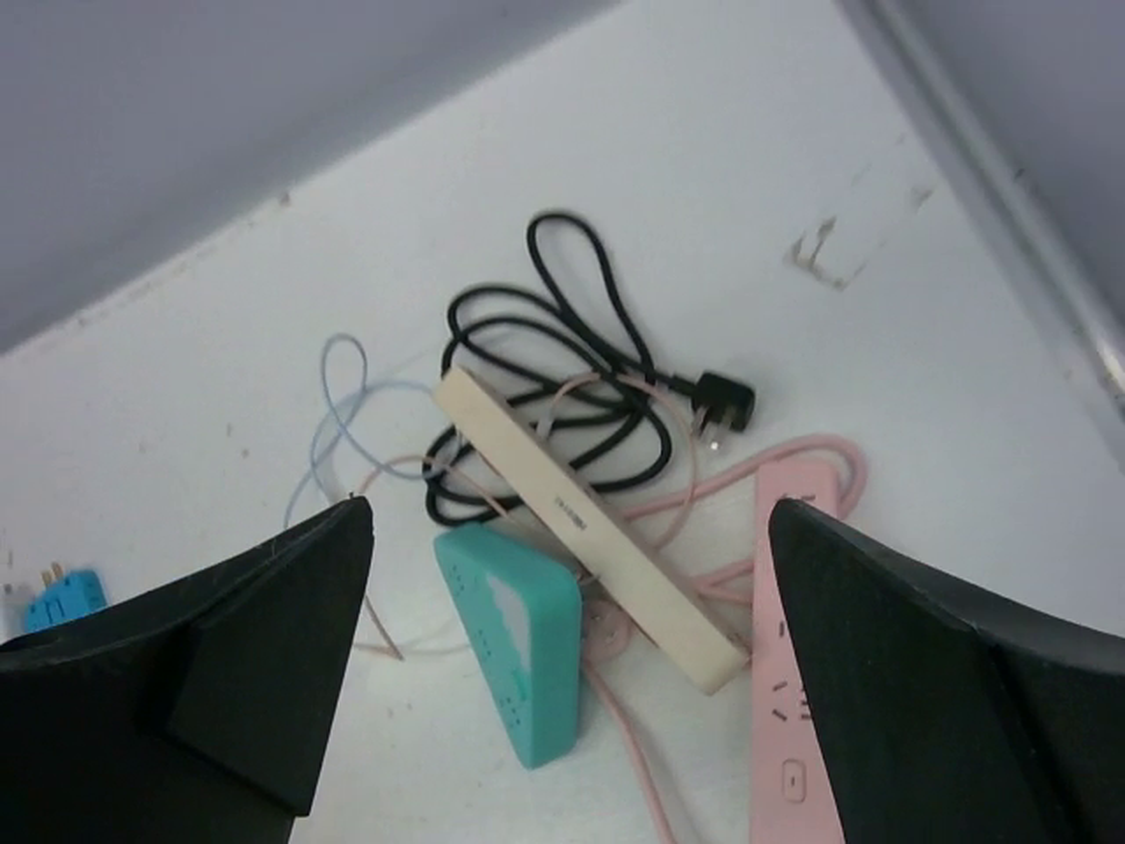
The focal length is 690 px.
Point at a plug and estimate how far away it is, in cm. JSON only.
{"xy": [721, 400], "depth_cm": 40.4}
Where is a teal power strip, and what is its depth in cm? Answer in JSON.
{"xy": [517, 598], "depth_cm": 34.9}
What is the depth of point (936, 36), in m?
0.450
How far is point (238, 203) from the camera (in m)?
0.595
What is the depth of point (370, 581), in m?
0.485
